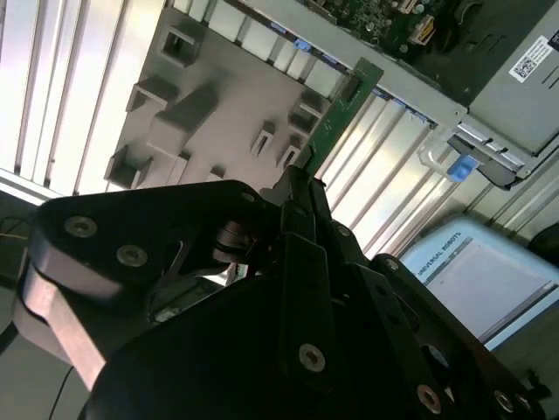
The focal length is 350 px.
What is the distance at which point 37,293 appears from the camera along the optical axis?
7.5 centimetres

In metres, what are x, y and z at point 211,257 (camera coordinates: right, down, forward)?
(-0.021, 0.016, 0.112)

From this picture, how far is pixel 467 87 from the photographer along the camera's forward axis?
246 millimetres

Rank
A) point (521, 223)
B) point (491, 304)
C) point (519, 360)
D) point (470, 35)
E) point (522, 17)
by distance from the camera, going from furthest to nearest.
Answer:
point (519, 360)
point (491, 304)
point (521, 223)
point (470, 35)
point (522, 17)

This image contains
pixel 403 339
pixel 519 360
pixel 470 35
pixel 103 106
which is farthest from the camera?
pixel 519 360

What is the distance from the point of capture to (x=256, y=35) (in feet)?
1.199

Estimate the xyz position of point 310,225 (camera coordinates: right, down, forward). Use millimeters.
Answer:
(11, 6, 120)

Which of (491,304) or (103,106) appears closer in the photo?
(103,106)

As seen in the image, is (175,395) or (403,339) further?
(403,339)

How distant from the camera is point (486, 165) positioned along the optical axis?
28.2cm

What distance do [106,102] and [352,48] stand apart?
12.53 inches

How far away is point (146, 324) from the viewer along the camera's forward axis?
73 millimetres

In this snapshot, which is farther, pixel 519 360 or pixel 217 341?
pixel 519 360

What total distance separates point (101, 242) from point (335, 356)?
0.054 metres

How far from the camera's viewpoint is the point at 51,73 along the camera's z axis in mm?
395

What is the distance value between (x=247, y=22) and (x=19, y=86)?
281 millimetres

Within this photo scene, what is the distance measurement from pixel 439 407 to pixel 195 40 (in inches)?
14.18

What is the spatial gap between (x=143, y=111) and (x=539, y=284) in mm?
582

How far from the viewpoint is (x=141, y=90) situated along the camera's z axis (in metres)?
0.357

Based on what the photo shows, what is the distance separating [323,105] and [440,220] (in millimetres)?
231

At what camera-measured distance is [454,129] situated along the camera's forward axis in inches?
9.50

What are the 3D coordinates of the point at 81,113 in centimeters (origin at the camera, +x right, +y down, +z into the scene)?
(-23.9, -11.4, 41.7)

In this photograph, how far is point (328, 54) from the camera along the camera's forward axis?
8.60 inches
